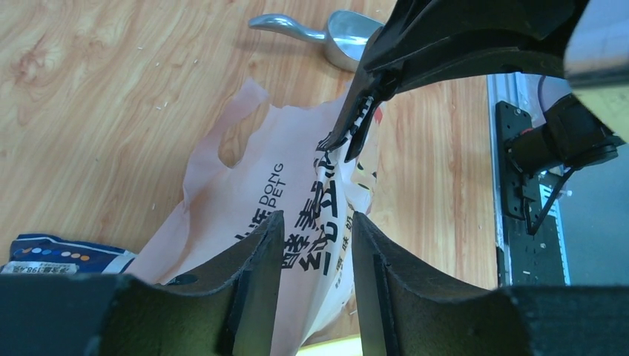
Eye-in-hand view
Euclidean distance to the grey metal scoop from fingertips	36.4cm
